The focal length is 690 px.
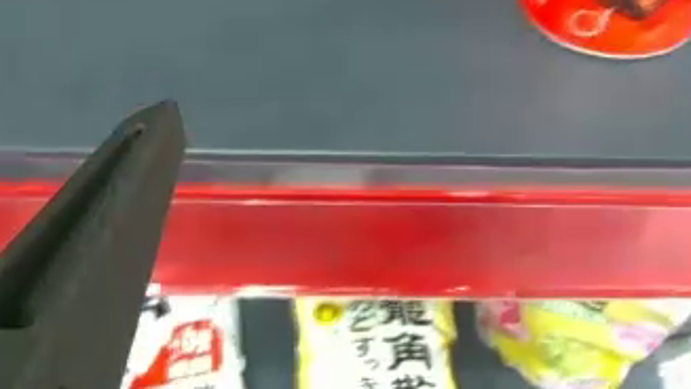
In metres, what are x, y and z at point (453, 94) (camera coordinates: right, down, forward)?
(0.040, -0.037, 0.253)

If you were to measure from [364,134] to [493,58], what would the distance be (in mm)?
62

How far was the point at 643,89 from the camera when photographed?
24.6 centimetres

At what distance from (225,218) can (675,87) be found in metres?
0.169

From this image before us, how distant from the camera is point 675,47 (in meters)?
0.251

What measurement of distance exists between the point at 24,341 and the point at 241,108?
0.598 feet

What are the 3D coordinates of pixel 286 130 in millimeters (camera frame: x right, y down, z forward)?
(-21, -23, 247)

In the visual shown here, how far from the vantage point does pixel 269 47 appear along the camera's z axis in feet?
0.878

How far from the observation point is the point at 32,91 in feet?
0.848

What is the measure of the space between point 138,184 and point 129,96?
164 mm

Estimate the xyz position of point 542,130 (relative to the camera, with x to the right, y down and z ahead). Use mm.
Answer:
(70, -23, 240)

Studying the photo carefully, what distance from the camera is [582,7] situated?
23.6cm

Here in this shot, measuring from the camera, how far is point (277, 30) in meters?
0.272

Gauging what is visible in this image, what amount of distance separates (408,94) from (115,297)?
175 millimetres

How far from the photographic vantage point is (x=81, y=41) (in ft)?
0.893

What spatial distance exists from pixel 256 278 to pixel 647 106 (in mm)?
155

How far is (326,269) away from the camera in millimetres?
252

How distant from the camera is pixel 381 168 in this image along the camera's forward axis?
228 millimetres
